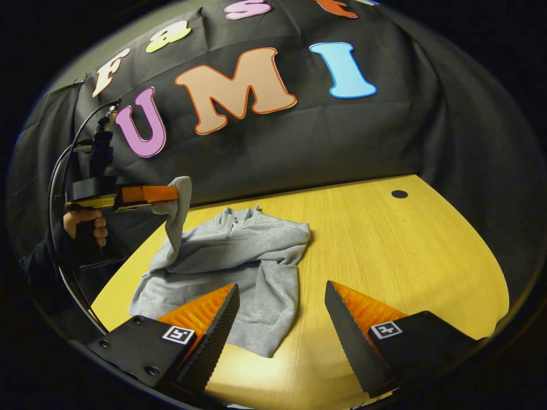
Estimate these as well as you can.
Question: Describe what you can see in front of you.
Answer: A grey garment lies on a light wooden table, and a hand-held gripper on the left is holding part of it up. Behind the table hangs a dark cloth with large colourful letters on it. Your own two orange and black fingers reach in from the bottom of the view.

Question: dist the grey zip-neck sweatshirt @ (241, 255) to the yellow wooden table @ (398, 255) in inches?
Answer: 13

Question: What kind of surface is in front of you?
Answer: A light wooden tabletop.

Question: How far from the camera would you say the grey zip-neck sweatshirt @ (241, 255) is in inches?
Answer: 15

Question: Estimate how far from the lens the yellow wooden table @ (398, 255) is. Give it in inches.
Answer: 11

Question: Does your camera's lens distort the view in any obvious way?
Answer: Yes, the wide fisheye lens bends straight lines and darkens the corners of the picture.

